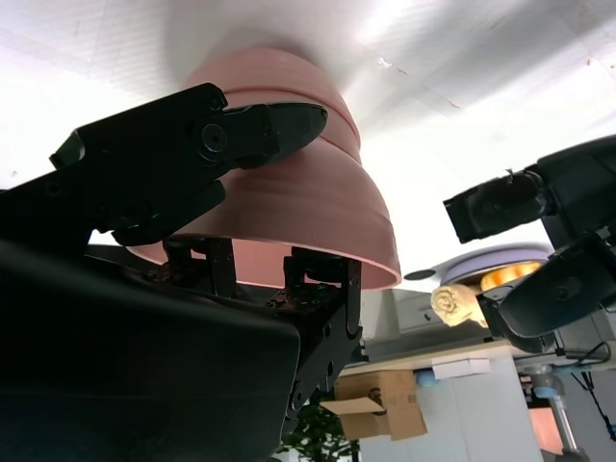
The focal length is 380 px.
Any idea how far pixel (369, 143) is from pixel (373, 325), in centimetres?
185.7 centimetres
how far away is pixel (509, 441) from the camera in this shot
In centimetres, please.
185.5 centimetres
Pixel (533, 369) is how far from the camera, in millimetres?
2117 millimetres
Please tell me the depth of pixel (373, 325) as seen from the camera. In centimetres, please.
207.1 centimetres
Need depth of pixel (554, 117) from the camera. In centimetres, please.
32.0 centimetres
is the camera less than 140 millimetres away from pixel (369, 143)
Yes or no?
No
